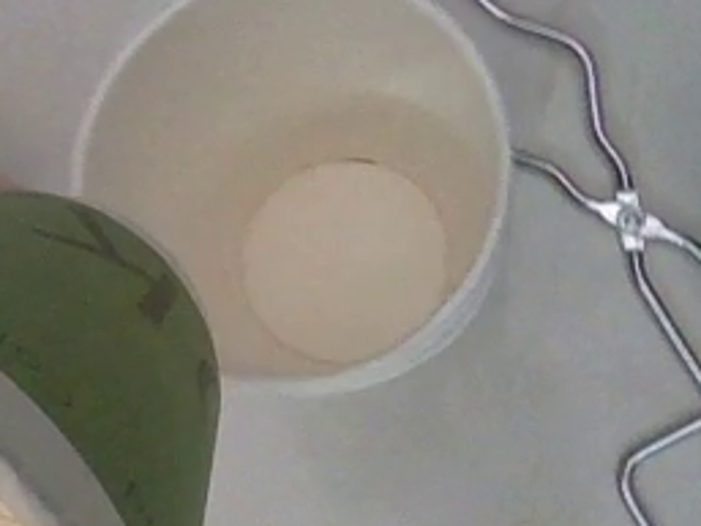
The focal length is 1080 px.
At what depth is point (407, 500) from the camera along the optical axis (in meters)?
0.349

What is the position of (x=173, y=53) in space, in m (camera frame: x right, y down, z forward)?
(-0.040, -0.046, 0.238)

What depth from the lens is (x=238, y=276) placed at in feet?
1.082

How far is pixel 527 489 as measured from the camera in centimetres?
34.5

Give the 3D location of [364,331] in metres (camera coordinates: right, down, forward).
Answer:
(0.003, 0.021, 0.331)

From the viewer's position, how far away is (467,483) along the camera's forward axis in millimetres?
347

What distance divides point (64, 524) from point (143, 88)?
0.580 ft

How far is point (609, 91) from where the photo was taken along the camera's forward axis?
35.7 cm

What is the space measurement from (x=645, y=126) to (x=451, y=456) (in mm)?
117

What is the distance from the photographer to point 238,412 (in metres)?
0.359

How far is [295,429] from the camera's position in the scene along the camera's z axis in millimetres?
356

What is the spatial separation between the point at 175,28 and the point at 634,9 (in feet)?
0.585

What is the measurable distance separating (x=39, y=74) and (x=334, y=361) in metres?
0.156

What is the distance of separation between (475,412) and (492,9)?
0.420 feet

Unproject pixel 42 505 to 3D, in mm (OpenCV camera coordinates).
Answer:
(-21, 17, 71)

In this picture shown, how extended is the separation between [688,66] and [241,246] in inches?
5.73

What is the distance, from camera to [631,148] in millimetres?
352

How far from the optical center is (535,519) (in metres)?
0.344
